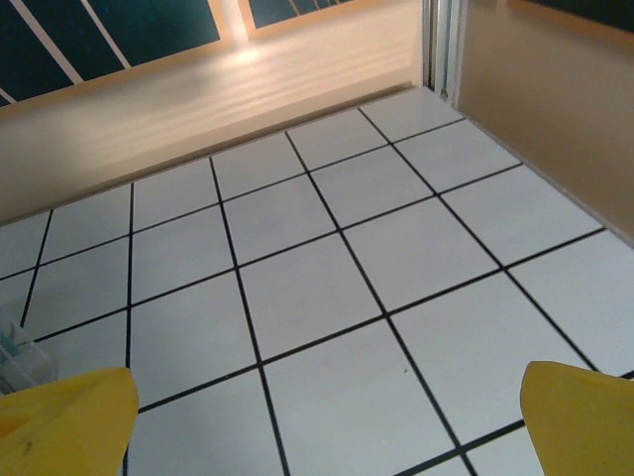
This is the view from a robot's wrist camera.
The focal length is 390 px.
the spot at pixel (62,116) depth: 44 cm.
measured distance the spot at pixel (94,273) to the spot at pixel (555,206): 43 cm.
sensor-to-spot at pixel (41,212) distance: 50 cm.
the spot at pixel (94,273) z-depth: 38 cm.
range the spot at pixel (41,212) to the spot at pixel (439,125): 51 cm.
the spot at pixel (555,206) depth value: 34 cm.
